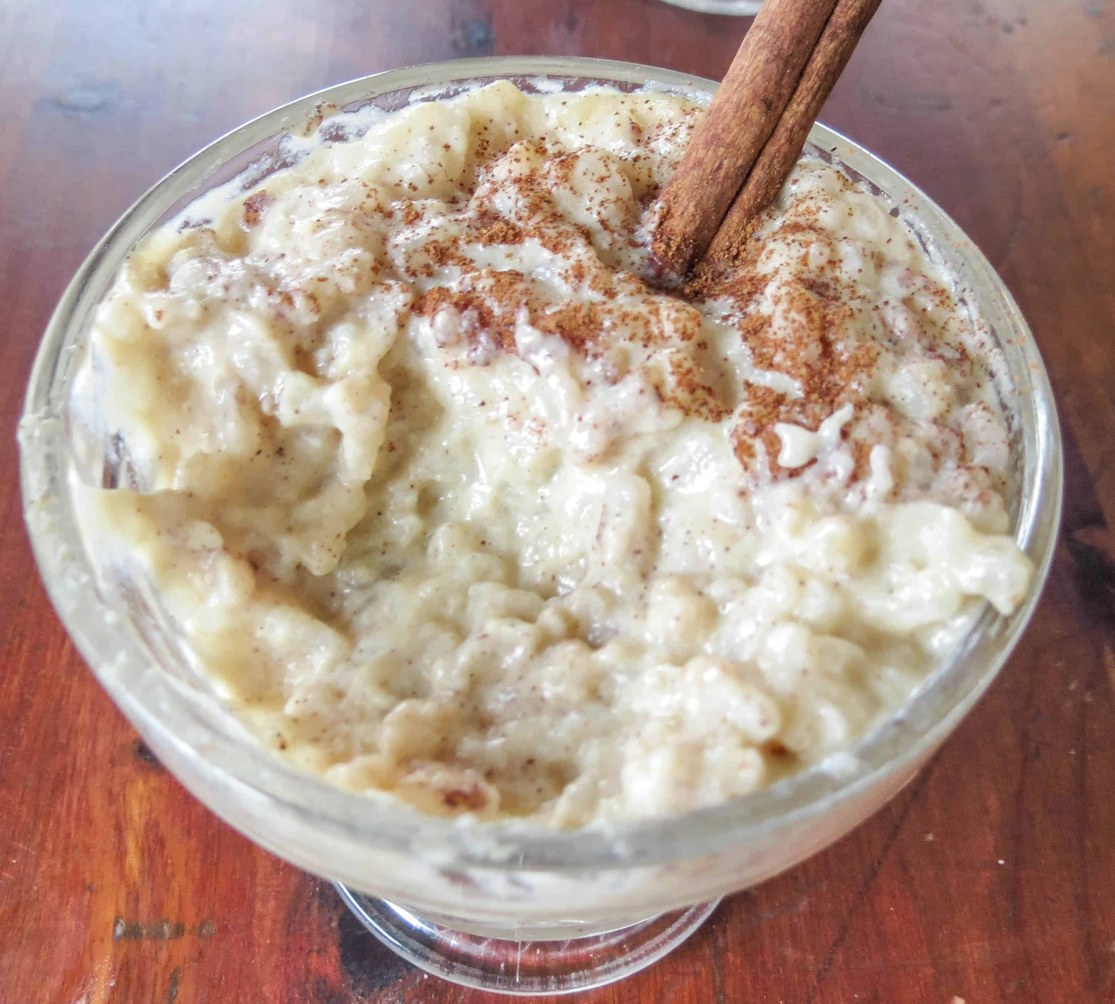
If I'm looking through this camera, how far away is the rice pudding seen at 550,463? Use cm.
17.7 cm
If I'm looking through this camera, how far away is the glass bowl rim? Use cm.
14.6 cm
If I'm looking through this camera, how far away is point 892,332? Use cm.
18.0 cm
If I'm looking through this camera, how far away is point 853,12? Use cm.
18.6 cm
